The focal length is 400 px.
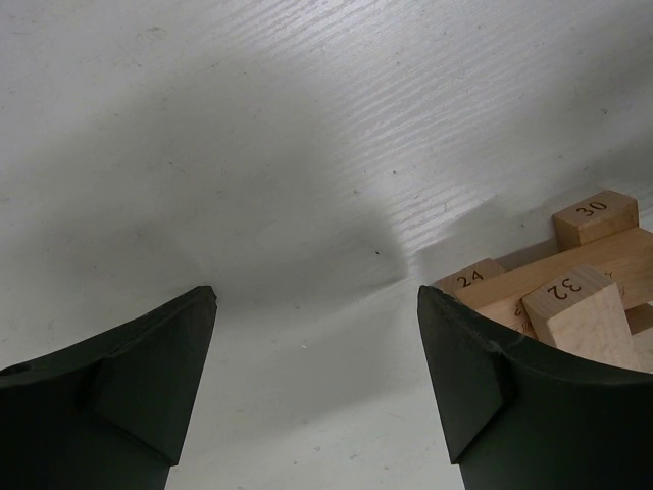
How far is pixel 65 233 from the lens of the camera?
0.134 meters

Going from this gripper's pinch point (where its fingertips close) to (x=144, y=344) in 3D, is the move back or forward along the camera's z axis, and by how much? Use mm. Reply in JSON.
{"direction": "back", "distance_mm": 54}

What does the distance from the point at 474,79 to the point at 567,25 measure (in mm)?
34

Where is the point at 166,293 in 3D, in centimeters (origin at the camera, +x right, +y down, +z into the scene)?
(-6.1, 1.6, 14.8)

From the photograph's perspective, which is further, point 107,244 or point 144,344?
point 107,244

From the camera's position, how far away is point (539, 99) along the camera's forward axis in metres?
0.139

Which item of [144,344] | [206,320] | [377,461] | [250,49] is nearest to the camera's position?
[144,344]

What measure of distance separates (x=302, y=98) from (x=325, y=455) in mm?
164

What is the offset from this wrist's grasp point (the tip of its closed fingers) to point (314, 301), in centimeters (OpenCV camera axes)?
(0.0, 0.4, 0.9)

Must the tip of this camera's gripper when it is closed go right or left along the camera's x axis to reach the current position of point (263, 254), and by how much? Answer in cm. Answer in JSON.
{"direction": "left", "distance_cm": 1.8}

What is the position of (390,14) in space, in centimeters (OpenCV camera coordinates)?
(1.9, -7.2, 12.1)

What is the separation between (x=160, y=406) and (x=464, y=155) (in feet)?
0.412

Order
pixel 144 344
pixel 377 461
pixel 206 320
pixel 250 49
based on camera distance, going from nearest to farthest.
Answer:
pixel 144 344
pixel 250 49
pixel 206 320
pixel 377 461

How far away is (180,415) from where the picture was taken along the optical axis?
116mm

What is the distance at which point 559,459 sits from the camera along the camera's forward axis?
0.201ft

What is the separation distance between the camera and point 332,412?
184 mm

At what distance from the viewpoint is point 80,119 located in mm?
120

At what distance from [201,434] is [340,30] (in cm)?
17.2

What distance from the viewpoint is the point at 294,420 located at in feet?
0.599

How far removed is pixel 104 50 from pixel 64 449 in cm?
10.5

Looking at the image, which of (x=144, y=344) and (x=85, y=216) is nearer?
(x=144, y=344)

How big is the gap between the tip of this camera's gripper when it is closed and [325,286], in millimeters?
9

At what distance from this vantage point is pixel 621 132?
14.8 cm

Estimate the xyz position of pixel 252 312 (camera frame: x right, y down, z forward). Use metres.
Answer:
(-0.030, 0.024, 0.157)

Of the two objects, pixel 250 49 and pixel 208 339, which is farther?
pixel 208 339

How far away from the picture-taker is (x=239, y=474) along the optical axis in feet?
0.630
